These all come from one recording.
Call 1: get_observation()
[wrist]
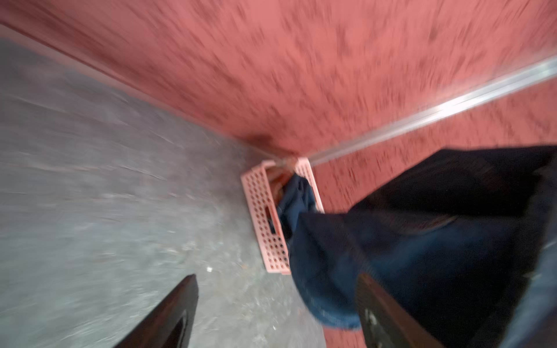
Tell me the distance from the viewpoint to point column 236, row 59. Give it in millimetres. About 332 millimeters.
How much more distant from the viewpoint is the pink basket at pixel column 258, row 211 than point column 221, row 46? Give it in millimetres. About 175 millimeters.
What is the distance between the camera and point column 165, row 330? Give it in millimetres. About 68 millimeters.
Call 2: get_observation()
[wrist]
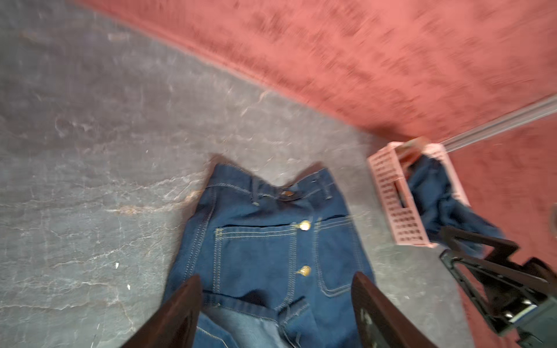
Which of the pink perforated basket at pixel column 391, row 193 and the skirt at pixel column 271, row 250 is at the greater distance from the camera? The pink perforated basket.
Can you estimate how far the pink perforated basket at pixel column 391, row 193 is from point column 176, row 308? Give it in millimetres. About 566 millimeters.
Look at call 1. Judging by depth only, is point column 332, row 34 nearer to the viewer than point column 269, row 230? Yes.
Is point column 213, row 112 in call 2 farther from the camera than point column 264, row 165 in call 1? No.
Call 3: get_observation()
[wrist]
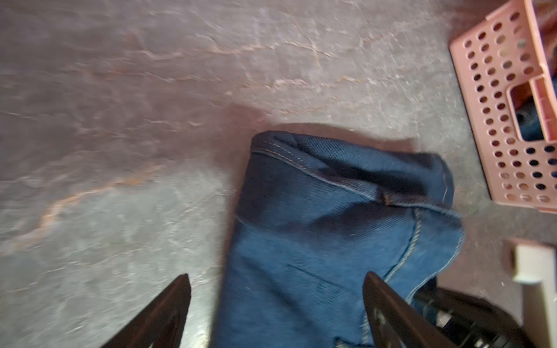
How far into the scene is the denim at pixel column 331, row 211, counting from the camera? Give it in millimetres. About 180 millimeters.
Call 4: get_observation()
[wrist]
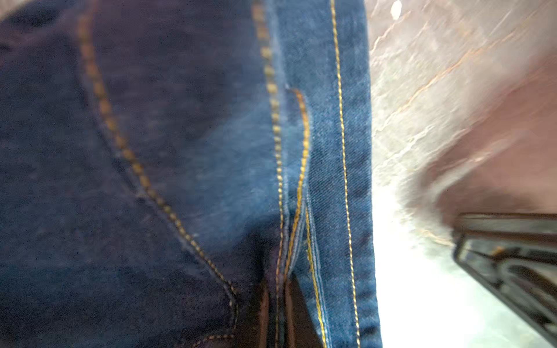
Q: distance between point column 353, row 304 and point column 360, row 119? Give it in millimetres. About 94 millimeters.
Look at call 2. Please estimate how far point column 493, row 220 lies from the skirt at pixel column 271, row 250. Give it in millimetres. About 746 millimeters.
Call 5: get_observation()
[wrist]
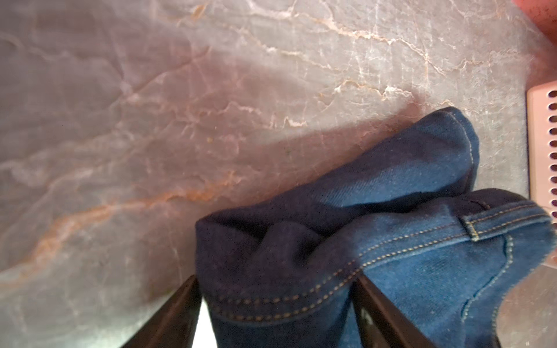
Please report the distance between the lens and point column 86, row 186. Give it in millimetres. About 85 millimeters.
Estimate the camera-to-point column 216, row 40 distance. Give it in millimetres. About 106 millimeters.
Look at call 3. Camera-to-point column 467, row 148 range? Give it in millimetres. About 291 millimeters.
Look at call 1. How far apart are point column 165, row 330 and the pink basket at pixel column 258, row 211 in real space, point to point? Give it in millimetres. About 414 millimeters.
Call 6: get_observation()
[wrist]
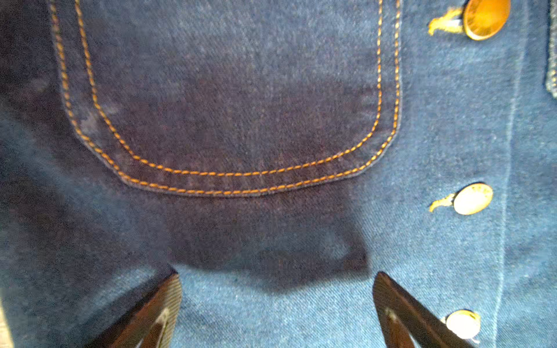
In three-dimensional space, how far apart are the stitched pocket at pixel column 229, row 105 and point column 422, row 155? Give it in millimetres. About 89 millimeters.
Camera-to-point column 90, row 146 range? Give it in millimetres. About 77 millimeters.
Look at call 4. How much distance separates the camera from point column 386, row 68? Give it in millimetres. About 111 millimeters.
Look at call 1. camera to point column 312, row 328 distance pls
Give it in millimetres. About 599 millimeters.
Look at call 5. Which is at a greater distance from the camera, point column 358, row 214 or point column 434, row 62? Point column 434, row 62.
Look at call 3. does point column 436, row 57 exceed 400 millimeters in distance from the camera No.
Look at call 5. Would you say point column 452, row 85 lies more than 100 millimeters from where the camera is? Yes.
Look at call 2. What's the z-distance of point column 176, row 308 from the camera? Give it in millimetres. About 72 millimeters.
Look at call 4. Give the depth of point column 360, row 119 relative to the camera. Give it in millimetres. About 107 millimeters.
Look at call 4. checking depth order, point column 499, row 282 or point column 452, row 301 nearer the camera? Point column 499, row 282.
